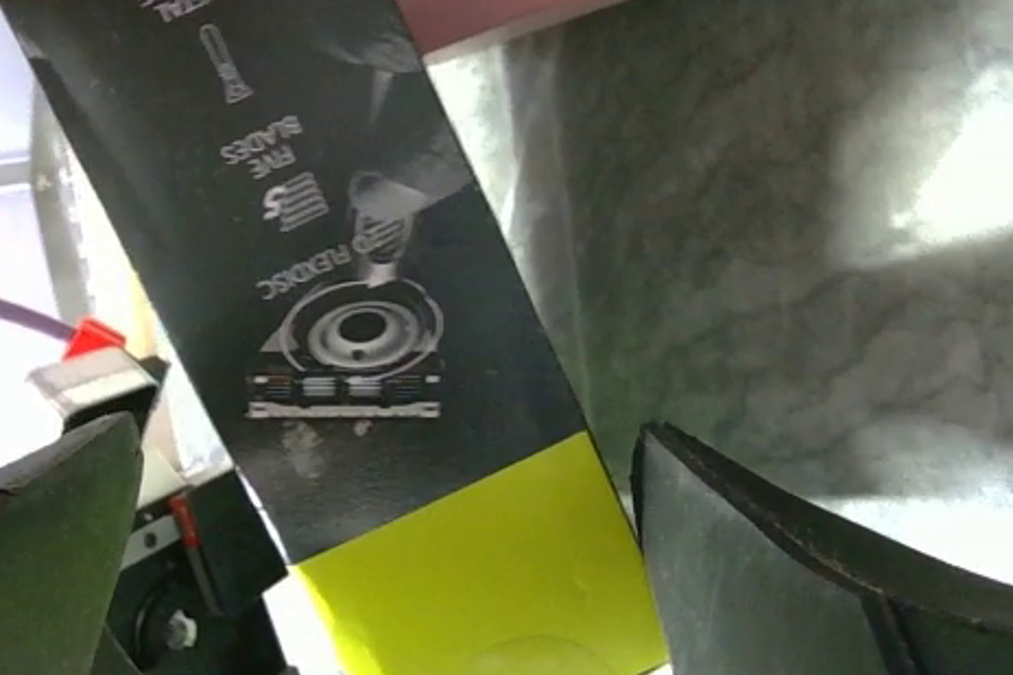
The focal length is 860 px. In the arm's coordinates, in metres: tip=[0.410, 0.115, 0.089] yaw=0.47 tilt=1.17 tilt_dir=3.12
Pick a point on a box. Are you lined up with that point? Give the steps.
Box: at (352, 317)
Where the gripper would land if it went straight down: (378, 440)
Error right in the picture ~ 0.002 m
Error up in the picture ~ 0.026 m
Picture right, in the arm's axes = (cos(yaw), sin(yaw)) = (cos(0.47), sin(0.47)) = (0.892, 0.453)
Picture up, in the arm's axes = (-sin(yaw), cos(yaw)) = (-0.453, 0.892)
Move = error right * picture right + error up * picture up = 0.002 * (0.892, 0.453) + 0.026 * (-0.453, 0.892) = (-0.010, 0.024) m
New position = tip + move = (0.410, 0.115) + (-0.010, 0.024) = (0.400, 0.139) m
Distance to move = sqrt((-0.010)**2 + 0.024**2) = 0.026 m
Lined up (within 0.02 m)? 0.026 >= 0.02, so no
